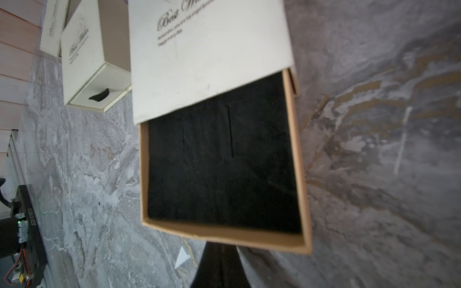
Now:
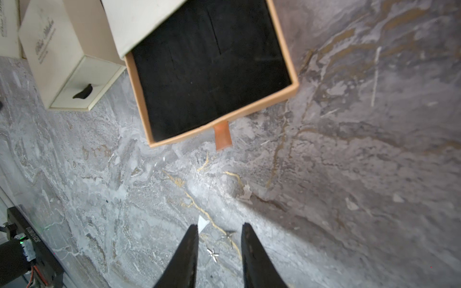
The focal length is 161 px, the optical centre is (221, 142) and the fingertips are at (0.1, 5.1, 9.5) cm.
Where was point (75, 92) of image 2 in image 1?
[92, 94]
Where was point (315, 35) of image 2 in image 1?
[334, 81]
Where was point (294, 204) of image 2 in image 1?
[286, 267]
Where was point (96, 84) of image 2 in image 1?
[113, 89]
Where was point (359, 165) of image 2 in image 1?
[372, 243]
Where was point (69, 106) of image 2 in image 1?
[85, 105]
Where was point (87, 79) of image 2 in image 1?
[106, 84]
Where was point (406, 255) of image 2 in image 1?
out of view
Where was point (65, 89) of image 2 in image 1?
[84, 90]
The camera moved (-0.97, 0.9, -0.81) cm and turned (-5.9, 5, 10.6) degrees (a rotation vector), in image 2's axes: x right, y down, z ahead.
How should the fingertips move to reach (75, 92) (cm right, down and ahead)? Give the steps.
Same point in image 1: (92, 94)
Lens distortion: small, but non-square pixels can throw off triangulation
Depth by eye ~ 14.8 cm
Right of the camera ~ -13.4 cm
Down from the camera ~ -4.3 cm
From the fingertips = (right, down, depth) - fingertips = (-13.4, -4.3, 14.8) - (0.1, 5.1, 9.5) = (-13.5, -9.4, 5.3) cm
Between the fingers? no
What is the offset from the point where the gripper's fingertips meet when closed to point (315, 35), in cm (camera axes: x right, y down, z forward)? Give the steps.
Same point in image 1: (334, 81)
Lens distortion: small, but non-square pixels can throw off triangulation
Depth by eye ~ 8.8 cm
Right of the camera ~ 5.2 cm
Down from the camera ~ -5.4 cm
From the fingertips = (right, down, depth) - fingertips = (5.2, -5.4, 8.8) - (0.1, 5.1, 9.5) = (5.1, -10.5, -0.7) cm
Between the fingers? no
